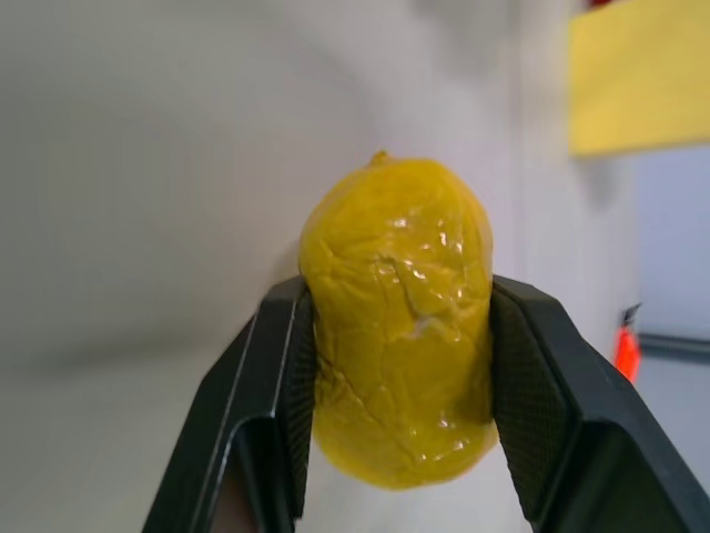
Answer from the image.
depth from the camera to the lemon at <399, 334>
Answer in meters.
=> 0.076
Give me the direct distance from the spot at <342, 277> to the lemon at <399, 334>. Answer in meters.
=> 0.014
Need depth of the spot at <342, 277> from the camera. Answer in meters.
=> 0.078
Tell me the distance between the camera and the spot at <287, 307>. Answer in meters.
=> 0.075
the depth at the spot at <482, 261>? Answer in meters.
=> 0.082
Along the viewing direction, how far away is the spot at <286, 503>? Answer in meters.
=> 0.066
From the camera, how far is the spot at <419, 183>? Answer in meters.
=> 0.081
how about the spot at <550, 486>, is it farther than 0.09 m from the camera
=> no
